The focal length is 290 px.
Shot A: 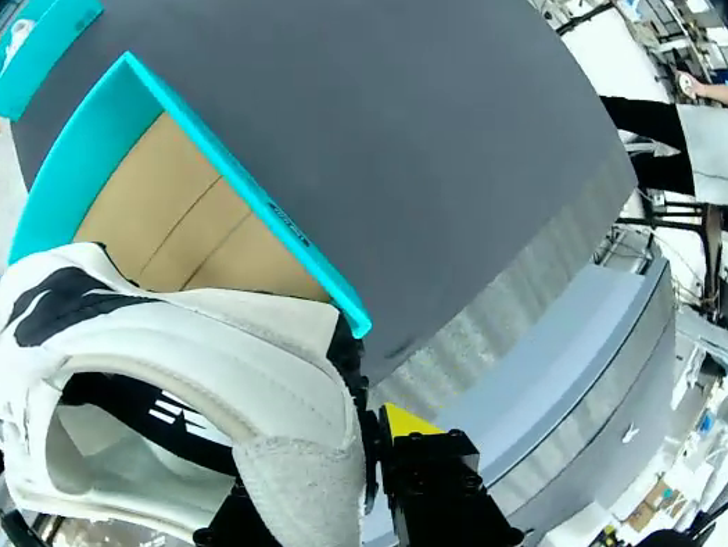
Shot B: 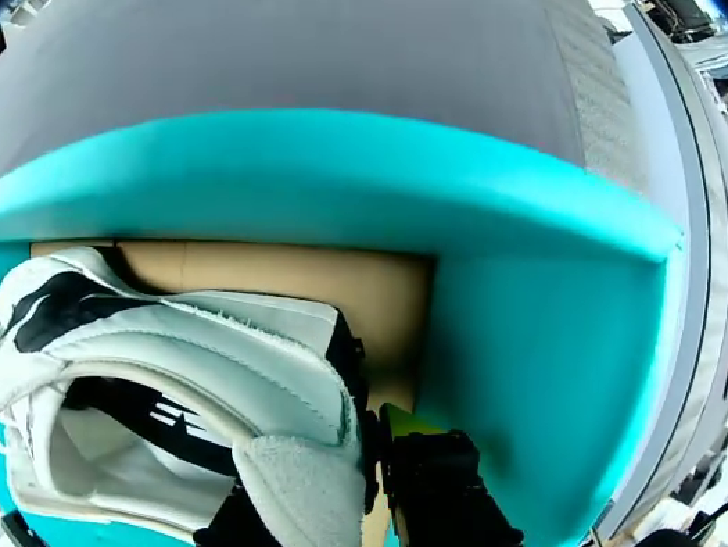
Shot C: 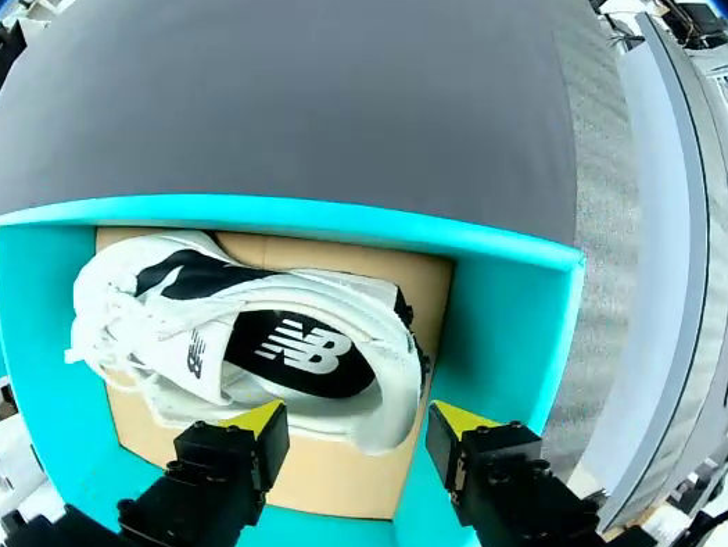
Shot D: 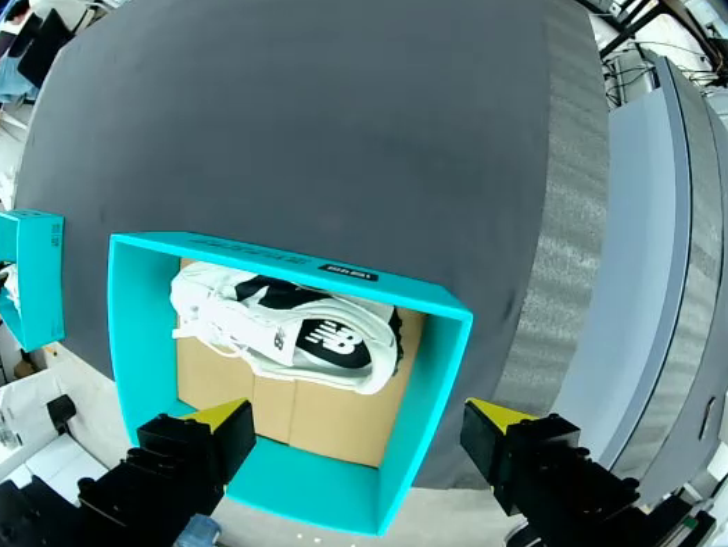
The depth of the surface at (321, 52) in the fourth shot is 32.8 cm.
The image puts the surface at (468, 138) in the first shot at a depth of 35.8 cm.
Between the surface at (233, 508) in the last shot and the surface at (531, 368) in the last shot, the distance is 210.4 cm.
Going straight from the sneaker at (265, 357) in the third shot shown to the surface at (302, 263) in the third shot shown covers 7.6 cm.
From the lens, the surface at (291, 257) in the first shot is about 34.2 cm away.
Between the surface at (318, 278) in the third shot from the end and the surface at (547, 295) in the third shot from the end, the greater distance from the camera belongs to the surface at (318, 278) in the third shot from the end.
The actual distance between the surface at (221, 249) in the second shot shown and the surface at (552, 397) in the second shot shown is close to 16.7 cm.
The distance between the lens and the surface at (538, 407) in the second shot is 7.0 cm.
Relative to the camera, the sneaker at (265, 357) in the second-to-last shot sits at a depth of 17.5 cm.
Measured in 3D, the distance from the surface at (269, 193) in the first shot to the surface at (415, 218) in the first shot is 18.2 cm.
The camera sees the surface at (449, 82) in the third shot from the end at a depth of 16.6 cm.
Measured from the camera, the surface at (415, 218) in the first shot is 36.3 cm away.
